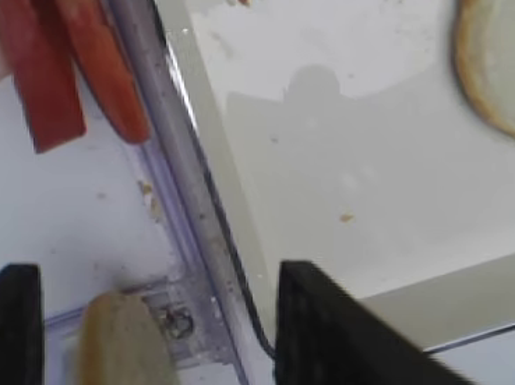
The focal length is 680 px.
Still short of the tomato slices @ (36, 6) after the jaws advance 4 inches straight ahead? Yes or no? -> No.
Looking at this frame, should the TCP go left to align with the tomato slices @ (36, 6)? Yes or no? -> Yes.
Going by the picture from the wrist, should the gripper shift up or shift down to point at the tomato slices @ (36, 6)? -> up
